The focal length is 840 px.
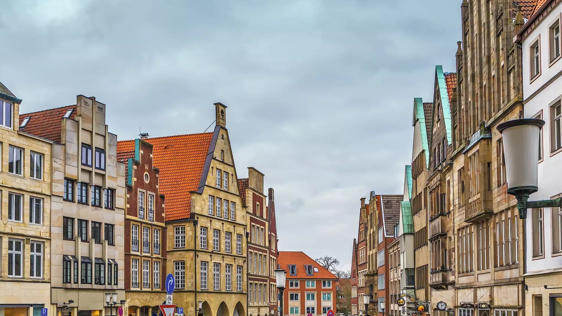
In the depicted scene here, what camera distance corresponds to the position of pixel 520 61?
33503 millimetres

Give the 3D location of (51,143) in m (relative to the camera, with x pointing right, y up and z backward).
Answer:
(-13.78, 0.89, -49.74)

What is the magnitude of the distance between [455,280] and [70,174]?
930 inches

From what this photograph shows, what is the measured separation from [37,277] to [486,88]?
2693 centimetres

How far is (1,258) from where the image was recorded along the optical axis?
4481cm

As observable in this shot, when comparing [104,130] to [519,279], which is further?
[104,130]

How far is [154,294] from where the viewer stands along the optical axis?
63421 mm

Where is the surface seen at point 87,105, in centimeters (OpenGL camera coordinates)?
(-1256, 341, -5389)

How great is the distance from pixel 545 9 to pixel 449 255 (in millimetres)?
21485

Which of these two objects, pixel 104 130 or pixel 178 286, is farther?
pixel 178 286

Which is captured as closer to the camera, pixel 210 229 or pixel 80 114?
pixel 80 114

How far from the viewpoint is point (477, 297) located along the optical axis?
40.4m

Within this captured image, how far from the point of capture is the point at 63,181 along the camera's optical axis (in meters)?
50.6

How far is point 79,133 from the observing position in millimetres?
52525

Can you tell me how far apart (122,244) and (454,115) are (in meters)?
24.3

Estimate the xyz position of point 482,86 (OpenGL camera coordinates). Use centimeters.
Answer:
(937, 335, -3984)

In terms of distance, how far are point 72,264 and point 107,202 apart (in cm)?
598

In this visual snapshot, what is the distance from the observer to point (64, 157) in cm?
5110

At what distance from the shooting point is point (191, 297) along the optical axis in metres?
69.1

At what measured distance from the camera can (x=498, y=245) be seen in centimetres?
3656

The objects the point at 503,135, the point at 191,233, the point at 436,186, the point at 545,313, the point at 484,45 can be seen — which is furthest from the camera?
the point at 191,233

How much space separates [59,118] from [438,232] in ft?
79.6

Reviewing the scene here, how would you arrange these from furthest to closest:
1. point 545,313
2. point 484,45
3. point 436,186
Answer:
1. point 436,186
2. point 484,45
3. point 545,313
